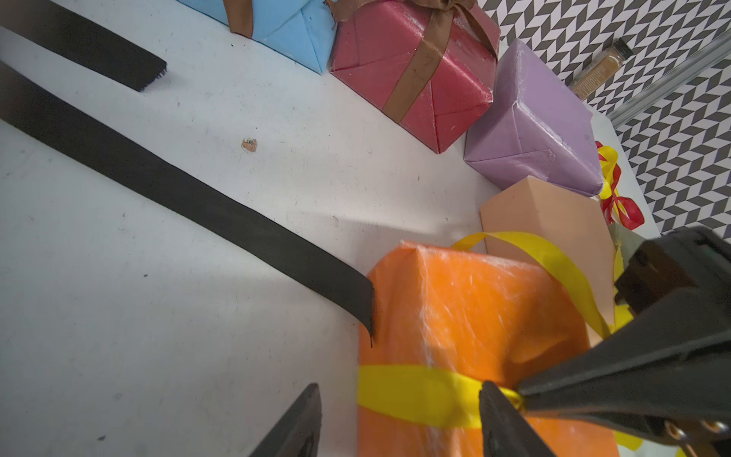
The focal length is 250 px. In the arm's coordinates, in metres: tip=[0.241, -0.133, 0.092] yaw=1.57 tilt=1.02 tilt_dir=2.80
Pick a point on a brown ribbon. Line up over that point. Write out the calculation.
Brown ribbon: at (420, 70)
Spot straight below the gripper: (321, 380)
Offset right in the image: about 0.041 m
Offset up in the image: about 0.217 m
Image right, in the arm's axes = (cos(yaw), sin(yaw)) = (cos(1.57), sin(1.57)) = (0.001, 1.000)
Image up, in the arm's axes = (-sin(yaw), cos(yaw)) = (-1.000, 0.001)
Move = offset right * image right + offset up * image up = 0.041 * (0.001, 1.000) + 0.217 * (-1.000, 0.001) = (-0.217, 0.041) m
Goal = tip + move = (0.241, -0.133) + (-0.217, 0.041) = (0.024, -0.092) m
Distance to move = sqrt((-0.217)^2 + 0.041^2) = 0.221 m
Lined up already (within 0.02 m)? 0.221 >= 0.02, so no
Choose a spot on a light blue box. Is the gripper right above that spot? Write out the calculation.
Light blue box: at (293, 24)
Spot straight below the gripper: (321, 380)
Offset right in the image: about -0.060 m
Offset up in the image: about 0.234 m
Image right, in the arm's axes = (cos(yaw), sin(yaw)) = (cos(1.57), sin(1.57)) = (0.001, 1.000)
Image up, in the arm's axes = (-sin(yaw), cos(yaw)) = (-1.000, 0.001)
Move = offset right * image right + offset up * image up = -0.060 * (0.001, 1.000) + 0.234 * (-1.000, 0.001) = (-0.234, -0.060) m
Goal = tip + move = (0.241, -0.133) + (-0.234, -0.060) = (0.007, -0.193) m
Distance to move = sqrt((-0.234)^2 + (-0.060)^2) = 0.242 m
Lined up (within 0.02 m)? 0.242 >= 0.02, so no
